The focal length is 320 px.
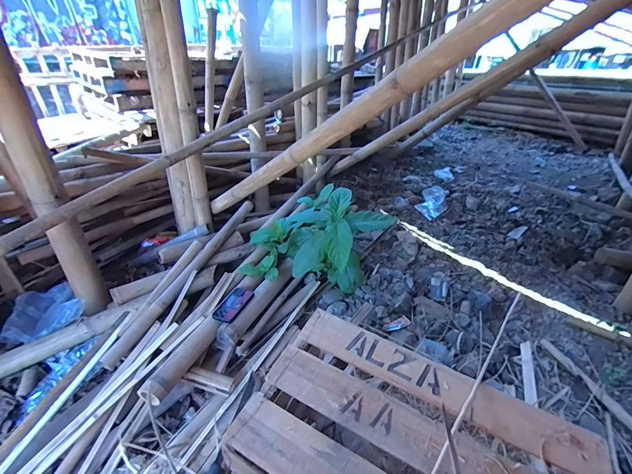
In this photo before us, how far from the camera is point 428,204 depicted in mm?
2036

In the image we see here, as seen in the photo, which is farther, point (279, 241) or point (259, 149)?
point (259, 149)

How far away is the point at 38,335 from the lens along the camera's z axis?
1.068m

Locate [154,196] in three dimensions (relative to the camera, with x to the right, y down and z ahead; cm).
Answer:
(-78.1, -19.8, 152.6)

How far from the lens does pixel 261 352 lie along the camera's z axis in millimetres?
1102

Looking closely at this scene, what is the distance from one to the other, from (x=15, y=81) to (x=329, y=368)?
99.5 cm

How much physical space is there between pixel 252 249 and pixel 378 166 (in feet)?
5.206

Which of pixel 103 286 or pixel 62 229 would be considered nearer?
pixel 62 229

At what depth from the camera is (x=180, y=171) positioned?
4.321 ft

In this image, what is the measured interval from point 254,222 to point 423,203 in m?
1.104

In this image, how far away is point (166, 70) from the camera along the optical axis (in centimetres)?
122.3

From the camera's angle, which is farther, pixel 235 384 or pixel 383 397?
pixel 235 384

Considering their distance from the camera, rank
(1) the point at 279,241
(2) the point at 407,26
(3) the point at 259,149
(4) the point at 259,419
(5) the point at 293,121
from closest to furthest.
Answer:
(4) the point at 259,419, (1) the point at 279,241, (3) the point at 259,149, (5) the point at 293,121, (2) the point at 407,26

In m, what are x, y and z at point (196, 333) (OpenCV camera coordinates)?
(-0.389, 0.314, 1.024)

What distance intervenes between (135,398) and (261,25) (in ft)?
5.763

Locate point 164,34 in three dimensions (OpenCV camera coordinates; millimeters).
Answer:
(-558, -745, 1160)

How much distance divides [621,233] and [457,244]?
3.314 ft

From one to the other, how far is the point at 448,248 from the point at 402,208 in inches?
16.51

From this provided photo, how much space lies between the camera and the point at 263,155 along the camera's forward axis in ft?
5.766

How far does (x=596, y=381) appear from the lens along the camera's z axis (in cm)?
105.7

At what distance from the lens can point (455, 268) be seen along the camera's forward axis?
5.154 ft

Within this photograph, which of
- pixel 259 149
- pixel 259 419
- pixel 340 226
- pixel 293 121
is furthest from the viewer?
pixel 293 121

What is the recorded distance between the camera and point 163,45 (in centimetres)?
117.8
